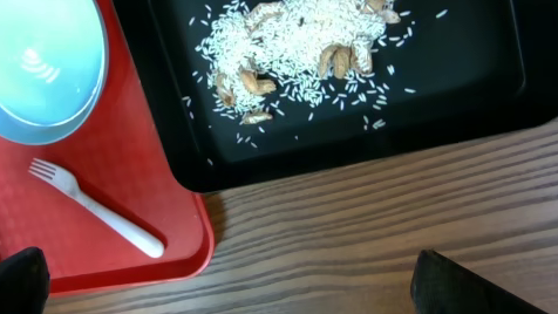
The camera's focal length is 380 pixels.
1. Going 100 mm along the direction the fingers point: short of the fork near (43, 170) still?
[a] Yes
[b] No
[a] Yes
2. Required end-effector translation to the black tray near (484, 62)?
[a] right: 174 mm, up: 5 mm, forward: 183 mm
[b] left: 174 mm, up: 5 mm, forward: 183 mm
[a] right: 174 mm, up: 5 mm, forward: 183 mm
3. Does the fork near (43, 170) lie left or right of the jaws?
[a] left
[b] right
[a] left
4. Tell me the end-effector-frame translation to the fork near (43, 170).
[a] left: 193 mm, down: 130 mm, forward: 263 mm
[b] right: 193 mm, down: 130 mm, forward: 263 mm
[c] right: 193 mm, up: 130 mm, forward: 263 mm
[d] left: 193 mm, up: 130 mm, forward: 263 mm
[a] left: 193 mm, down: 130 mm, forward: 263 mm
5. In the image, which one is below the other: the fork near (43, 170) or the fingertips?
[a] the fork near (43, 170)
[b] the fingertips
[b] the fingertips
